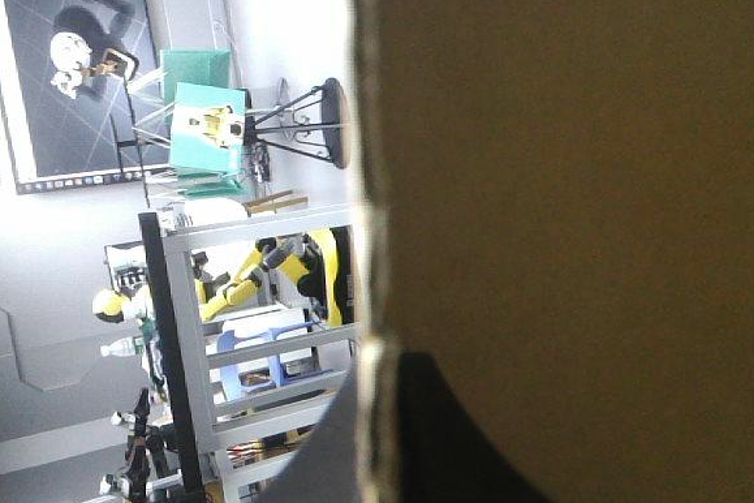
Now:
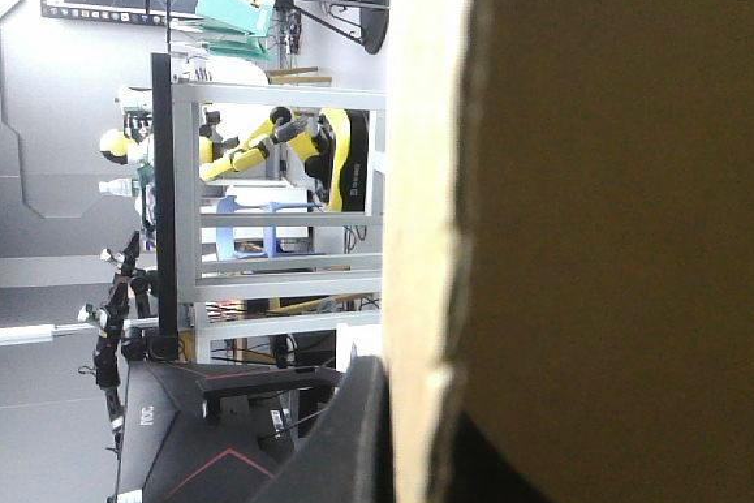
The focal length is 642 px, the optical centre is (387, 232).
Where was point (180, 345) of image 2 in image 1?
[208, 500]
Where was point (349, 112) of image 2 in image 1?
[333, 229]
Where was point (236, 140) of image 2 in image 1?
[226, 275]
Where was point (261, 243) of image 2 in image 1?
[266, 372]
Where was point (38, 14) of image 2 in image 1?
[13, 194]
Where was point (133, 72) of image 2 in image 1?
[114, 230]
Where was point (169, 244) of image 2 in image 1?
[182, 395]
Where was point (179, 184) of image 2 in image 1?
[182, 334]
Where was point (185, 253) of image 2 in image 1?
[199, 401]
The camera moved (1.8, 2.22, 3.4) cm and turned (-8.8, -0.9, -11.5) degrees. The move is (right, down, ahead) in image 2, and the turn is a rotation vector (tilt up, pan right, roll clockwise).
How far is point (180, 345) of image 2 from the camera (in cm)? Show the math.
Match in image 1: (208, 500)
Lens distortion: small
With the camera's turn undone = (208, 500) rotated by (8.8, 0.9, 11.5) degrees = (189, 353)
Shift in x = 189 - 180 = 9 px, too small to triangulate
Depth ≈ 193.2 cm
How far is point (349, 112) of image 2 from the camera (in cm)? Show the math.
Match in image 1: (333, 229)
Lens distortion: small
With the camera's turn undone = (333, 229) rotated by (8.8, 0.9, 11.5) degrees = (354, 120)
Shift in y = 120 - 112 = 8 px, too small to triangulate
Depth ≈ 345.0 cm
